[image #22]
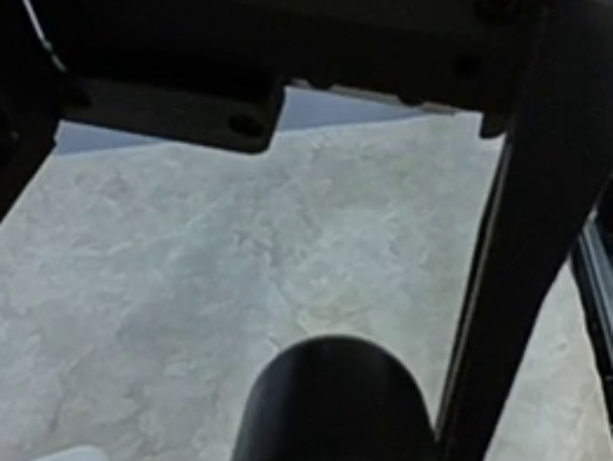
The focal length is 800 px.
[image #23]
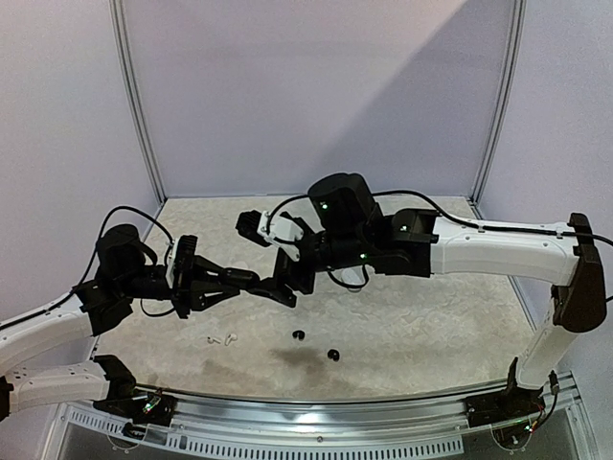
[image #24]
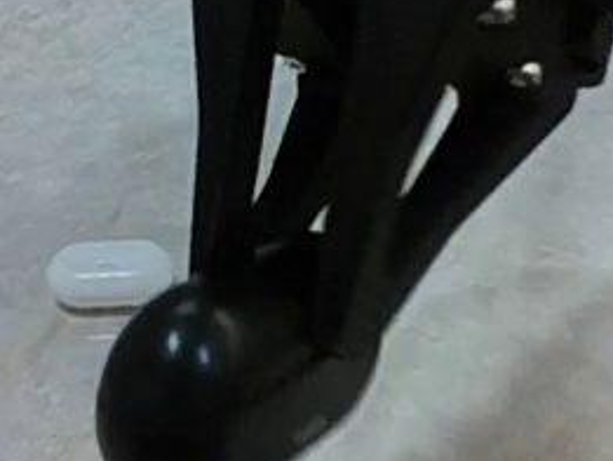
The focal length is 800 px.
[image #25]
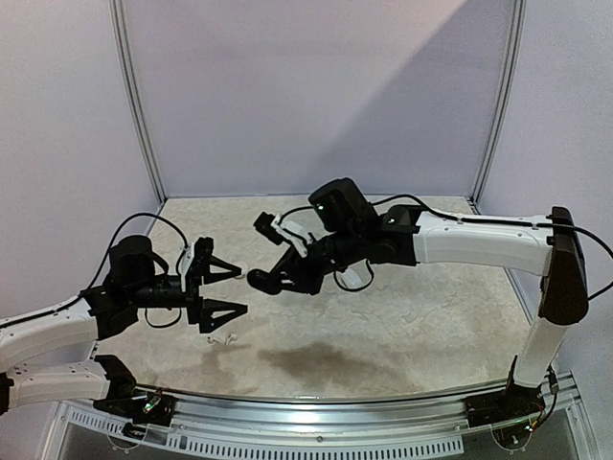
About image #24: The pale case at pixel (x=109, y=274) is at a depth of 15.9 inches.
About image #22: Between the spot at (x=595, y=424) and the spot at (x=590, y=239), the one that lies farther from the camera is the spot at (x=590, y=239).
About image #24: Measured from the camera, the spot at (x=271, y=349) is 5.4 inches away.
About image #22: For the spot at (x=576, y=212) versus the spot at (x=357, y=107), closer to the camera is the spot at (x=576, y=212).
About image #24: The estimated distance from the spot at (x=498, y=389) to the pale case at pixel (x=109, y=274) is 8.1 inches.
